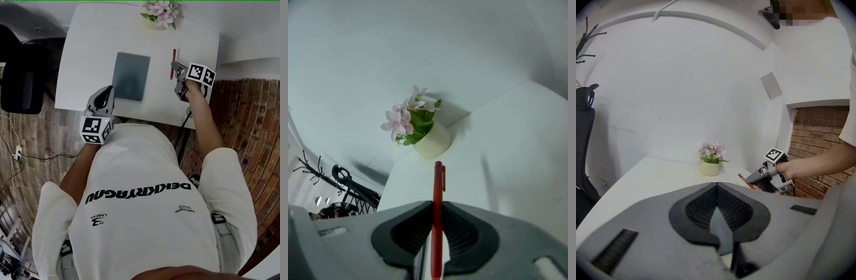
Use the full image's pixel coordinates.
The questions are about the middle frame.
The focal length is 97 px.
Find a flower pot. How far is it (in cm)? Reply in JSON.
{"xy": [428, 136], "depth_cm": 27.2}
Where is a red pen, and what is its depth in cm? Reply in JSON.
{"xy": [436, 218], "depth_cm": 9.7}
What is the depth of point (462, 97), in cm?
28.9
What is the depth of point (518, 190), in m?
0.113
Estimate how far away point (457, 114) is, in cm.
34.0
